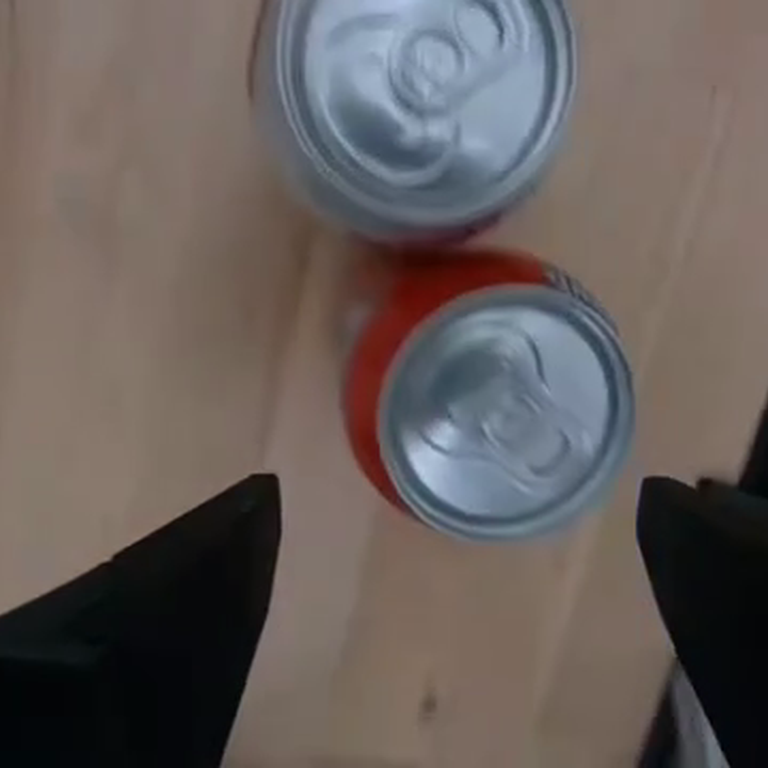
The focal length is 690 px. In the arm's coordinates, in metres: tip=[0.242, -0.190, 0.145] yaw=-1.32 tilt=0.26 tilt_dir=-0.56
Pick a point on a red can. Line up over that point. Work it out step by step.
Red can: at (504, 417)
Where the gripper would land: (424, 460)
Gap right in the image ≈ 0.016 m
Gap up in the image ≈ 0.008 m
Image right, in the arm's axes = (cos(yaw), sin(yaw)) = (cos(-1.32), sin(-1.32)) = (0.248, -0.969)
Image up, in the arm's axes = (-sin(yaw), cos(yaw)) = (0.969, 0.248)
Move = gap right × image right + gap up × image up = 0.016 × (0.248, -0.969) + 0.008 × (0.969, 0.248) = (0.012, -0.014) m
New position = tip + move = (0.242, -0.190) + (0.012, -0.014) = (0.254, -0.204) m
Distance to move = √(0.012² + (-0.014)²) = 0.018 m
Lined up before moving (within 0.02 m)? 0.018 < 0.02, so yes
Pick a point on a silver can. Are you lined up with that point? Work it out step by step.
Silver can: at (419, 97)
Where the gripper would land: (424, 460)
Gap right in the image ≈ -0.002 m
Gap up in the image ≈ 0.068 m
Image right, in the arm's axes = (cos(yaw), sin(yaw)) = (cos(-1.32), sin(-1.32)) = (0.248, -0.969)
Image up, in the arm's axes = (-sin(yaw), cos(yaw)) = (0.969, 0.248)
Move = gap right × image right + gap up × image up = -0.002 × (0.248, -0.969) + 0.068 × (0.969, 0.248) = (0.065, 0.019) m
New position = tip + move = (0.242, -0.190) + (0.065, 0.019) = (0.307, -0.171) m
Distance to move = √(0.065² + 0.019²) = 0.068 m
Lined up (within 0.02 m)? 0.068 ≥ 0.02, so no
